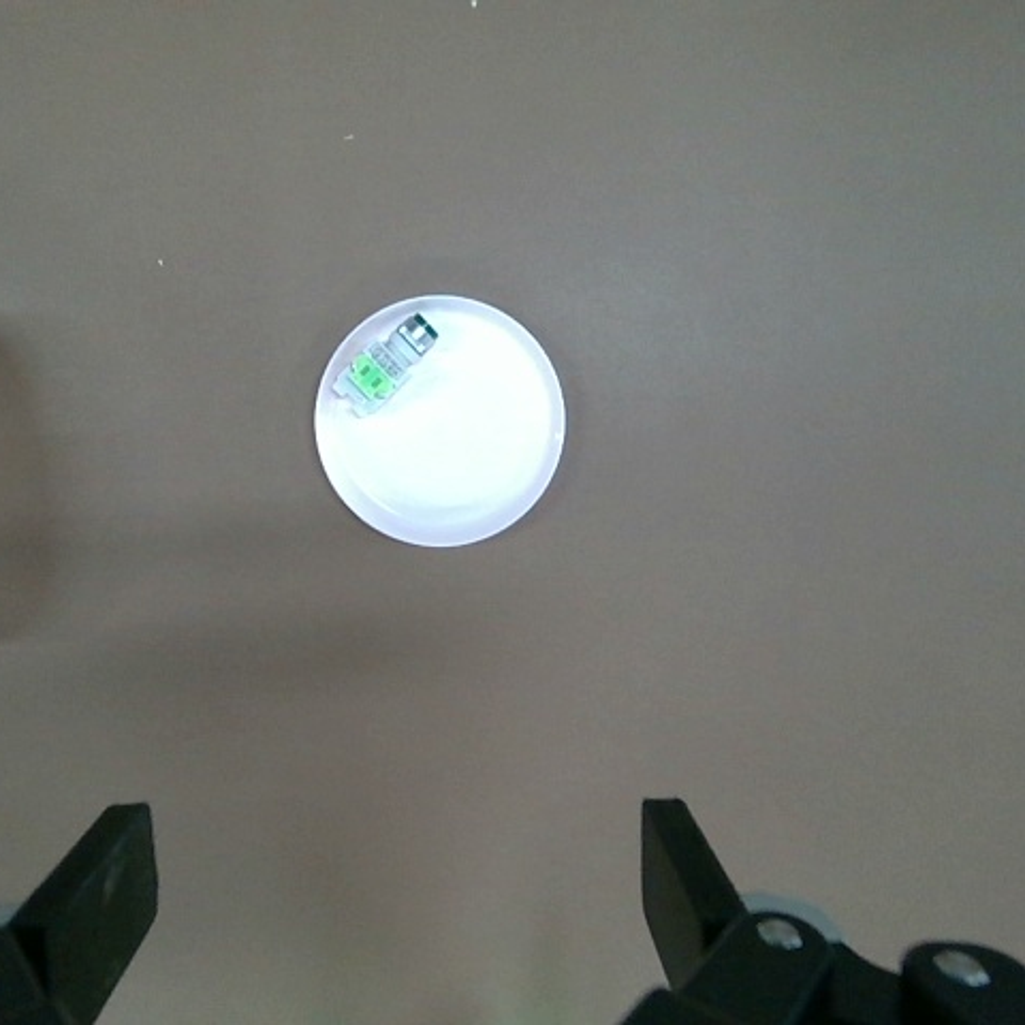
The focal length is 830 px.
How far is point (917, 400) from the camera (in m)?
0.617
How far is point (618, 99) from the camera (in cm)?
59.1
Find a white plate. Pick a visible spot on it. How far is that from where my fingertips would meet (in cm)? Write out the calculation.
Where the fingertips would meet: at (398, 816), depth ≈ 16.4 cm
White plate: at (460, 449), depth ≈ 62.5 cm
Ahead = object depth − fingertip depth = 62.5 − 16.4 = 46.1 cm
Right of the fingertips ≈ 1.6 cm
Down from the fingertips ≈ -11.0 cm
Total distance = √(ahead² + right² + down²) = √(46.1² + 1.6² + (-11.0)²) = 47.4 cm
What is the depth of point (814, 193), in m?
0.598
